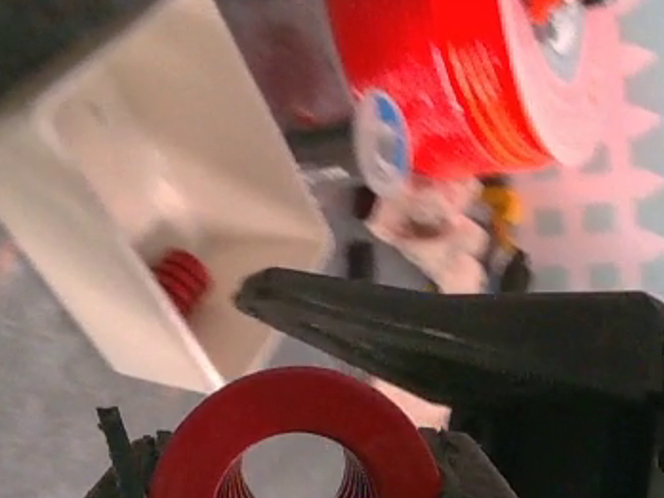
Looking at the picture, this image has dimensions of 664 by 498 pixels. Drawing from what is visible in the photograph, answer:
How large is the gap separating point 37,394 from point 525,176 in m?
0.614

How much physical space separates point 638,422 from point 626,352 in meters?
0.015

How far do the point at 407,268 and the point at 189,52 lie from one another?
30.4 cm

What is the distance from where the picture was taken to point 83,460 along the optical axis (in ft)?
1.058

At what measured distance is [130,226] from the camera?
35.4cm

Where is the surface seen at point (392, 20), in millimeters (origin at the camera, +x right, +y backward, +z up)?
(40, -499, 153)

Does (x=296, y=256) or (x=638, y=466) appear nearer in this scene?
(x=638, y=466)

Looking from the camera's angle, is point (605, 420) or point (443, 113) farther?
point (443, 113)

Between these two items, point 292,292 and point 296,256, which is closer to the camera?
point 292,292

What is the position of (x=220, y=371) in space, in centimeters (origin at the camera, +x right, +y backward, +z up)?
(-5.1, -33.6, -5.5)

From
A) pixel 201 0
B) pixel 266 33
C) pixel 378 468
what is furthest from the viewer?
pixel 266 33

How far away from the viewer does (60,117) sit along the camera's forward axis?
1.066 ft

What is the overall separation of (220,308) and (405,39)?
0.242 meters

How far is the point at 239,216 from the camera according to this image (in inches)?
15.00

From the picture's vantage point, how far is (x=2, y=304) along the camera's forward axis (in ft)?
0.975

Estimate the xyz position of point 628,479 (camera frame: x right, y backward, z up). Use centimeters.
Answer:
(5.4, -13.6, -4.2)

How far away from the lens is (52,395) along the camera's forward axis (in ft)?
1.027

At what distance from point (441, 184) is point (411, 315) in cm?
46.5

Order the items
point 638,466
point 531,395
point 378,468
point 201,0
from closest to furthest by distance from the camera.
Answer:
1. point 378,468
2. point 638,466
3. point 531,395
4. point 201,0

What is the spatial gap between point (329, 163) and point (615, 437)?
12.91 inches

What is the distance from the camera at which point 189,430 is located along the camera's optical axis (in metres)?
0.083

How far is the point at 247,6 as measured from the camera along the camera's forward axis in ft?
1.472

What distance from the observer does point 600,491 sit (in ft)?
0.440
